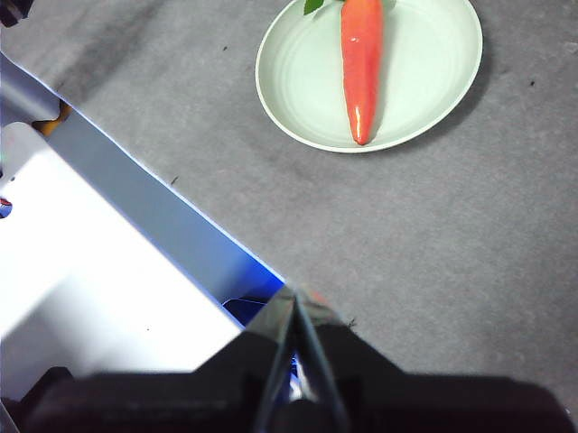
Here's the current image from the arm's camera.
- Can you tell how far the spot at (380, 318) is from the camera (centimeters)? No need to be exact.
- 31 centimeters
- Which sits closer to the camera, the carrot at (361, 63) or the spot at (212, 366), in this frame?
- the spot at (212, 366)
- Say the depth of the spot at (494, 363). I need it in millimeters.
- 280 millimeters
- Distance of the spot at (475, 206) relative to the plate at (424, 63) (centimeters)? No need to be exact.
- 14 centimeters
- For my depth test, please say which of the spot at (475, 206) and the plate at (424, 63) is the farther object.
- the plate at (424, 63)
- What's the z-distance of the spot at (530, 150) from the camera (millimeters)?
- 320 millimeters
